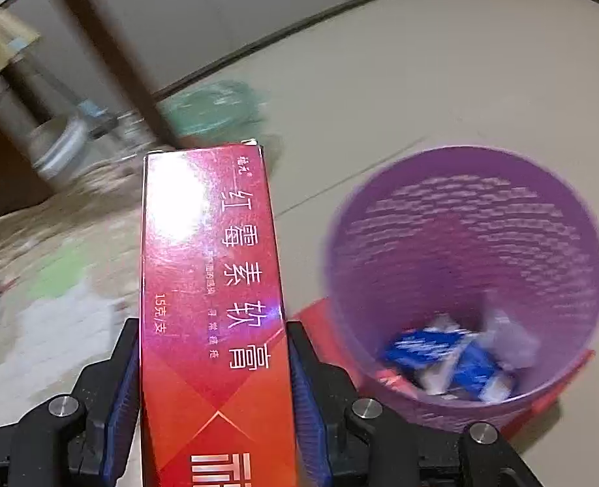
Between the basket located at (467, 233) and pixel (40, 251), how far is it (cm)? Round it.
46
Guess how far pixel (131, 371) is from the lens. I need it in cm. Round it.
9
Where in the image can you see the long red box?
(216, 350)
